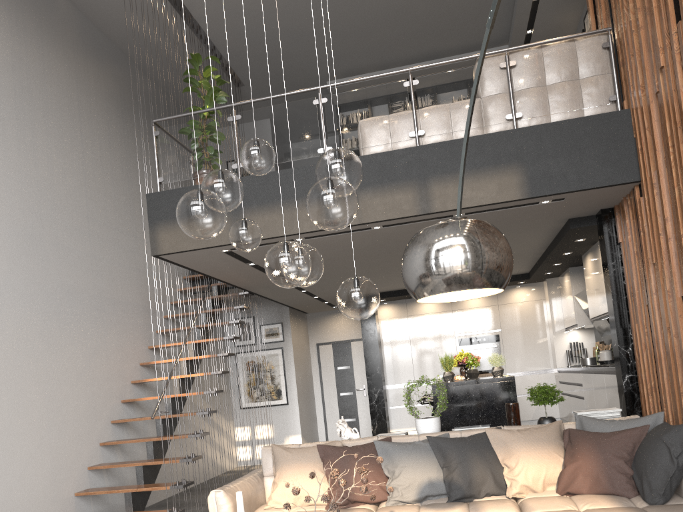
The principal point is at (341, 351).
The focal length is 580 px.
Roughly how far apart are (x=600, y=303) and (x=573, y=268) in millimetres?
1625

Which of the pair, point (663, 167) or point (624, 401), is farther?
point (624, 401)

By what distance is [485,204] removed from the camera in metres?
4.93

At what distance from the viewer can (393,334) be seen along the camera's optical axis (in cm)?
980

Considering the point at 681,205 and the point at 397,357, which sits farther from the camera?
the point at 397,357

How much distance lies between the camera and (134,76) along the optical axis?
26.3 feet

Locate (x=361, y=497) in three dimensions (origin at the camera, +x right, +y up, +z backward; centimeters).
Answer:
(15, -105, -418)

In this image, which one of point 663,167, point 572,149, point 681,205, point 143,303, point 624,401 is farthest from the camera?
point 143,303

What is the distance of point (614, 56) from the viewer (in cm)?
485

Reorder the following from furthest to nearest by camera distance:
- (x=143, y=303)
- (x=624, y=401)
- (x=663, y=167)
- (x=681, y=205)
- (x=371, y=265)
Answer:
1. (x=143, y=303)
2. (x=371, y=265)
3. (x=624, y=401)
4. (x=663, y=167)
5. (x=681, y=205)

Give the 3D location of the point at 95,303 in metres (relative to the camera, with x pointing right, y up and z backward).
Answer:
(-2.76, 0.54, -6.57)

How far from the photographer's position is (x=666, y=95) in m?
3.99

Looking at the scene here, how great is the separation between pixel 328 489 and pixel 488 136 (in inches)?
126

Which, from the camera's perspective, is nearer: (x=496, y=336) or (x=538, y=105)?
(x=538, y=105)

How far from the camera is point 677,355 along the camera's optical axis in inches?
171

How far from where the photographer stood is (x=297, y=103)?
537cm

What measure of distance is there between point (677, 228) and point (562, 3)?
4.89 metres

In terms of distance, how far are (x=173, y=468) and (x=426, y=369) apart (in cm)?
428

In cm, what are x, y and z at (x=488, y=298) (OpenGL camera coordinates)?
(240, 86, -952)

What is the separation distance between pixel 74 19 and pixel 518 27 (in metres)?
5.58

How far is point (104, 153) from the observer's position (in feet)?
23.2

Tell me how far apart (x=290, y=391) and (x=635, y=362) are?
19.2 feet

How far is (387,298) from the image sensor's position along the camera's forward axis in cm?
946
